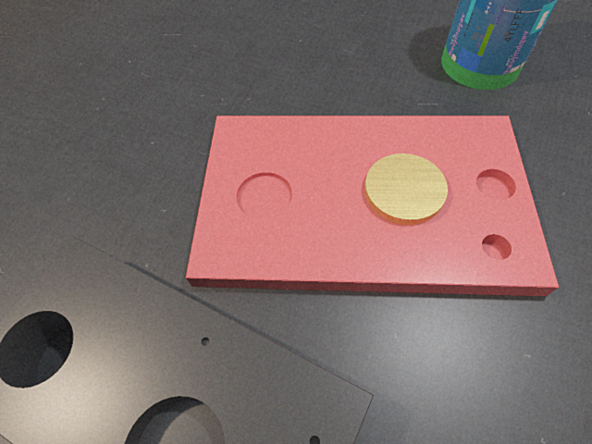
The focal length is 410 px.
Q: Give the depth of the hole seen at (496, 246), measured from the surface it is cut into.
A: about 11 millimeters
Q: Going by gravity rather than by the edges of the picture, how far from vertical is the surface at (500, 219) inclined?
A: about 90 degrees
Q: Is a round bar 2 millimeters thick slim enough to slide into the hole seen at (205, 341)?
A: yep
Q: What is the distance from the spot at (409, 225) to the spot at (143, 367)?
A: about 172 millimeters
